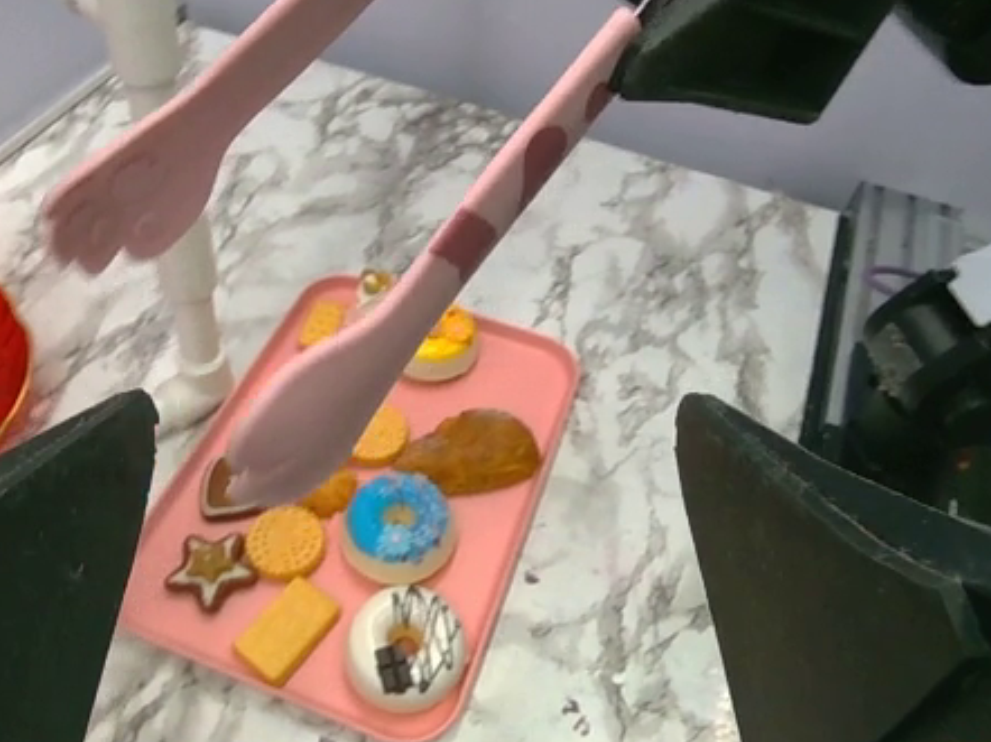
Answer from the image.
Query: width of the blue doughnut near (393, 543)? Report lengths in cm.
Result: 6 cm
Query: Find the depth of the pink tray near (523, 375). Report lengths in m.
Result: 0.65 m
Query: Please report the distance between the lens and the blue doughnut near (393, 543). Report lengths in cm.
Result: 51 cm
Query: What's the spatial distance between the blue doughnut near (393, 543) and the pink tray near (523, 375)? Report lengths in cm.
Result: 18 cm
